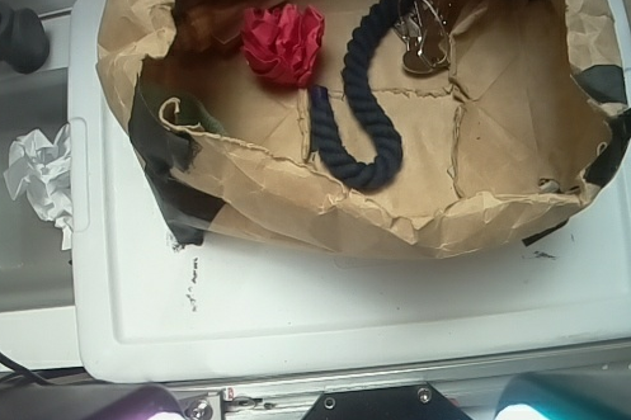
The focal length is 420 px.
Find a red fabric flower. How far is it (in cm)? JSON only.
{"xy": [283, 36], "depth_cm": 25.0}
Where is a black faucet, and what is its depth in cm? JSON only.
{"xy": [4, 33], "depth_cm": 28.1}
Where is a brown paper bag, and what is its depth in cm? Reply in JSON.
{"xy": [517, 132], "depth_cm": 28.2}
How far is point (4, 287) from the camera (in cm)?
33.2
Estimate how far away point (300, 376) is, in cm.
28.1
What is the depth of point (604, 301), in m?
0.276
